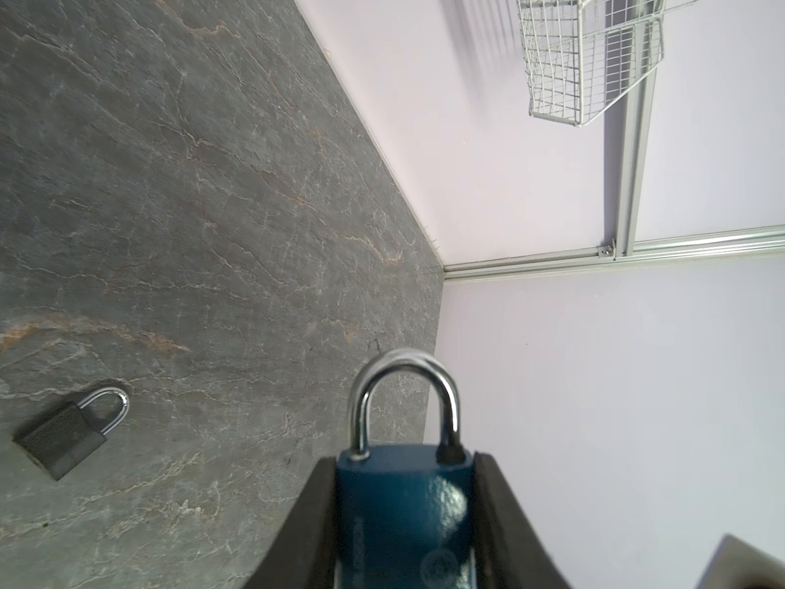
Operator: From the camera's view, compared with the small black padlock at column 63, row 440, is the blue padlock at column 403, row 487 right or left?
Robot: Right.
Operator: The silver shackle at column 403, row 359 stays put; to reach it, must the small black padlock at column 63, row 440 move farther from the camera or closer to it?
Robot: Closer.
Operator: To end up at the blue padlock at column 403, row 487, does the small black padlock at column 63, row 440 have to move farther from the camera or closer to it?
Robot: Closer.
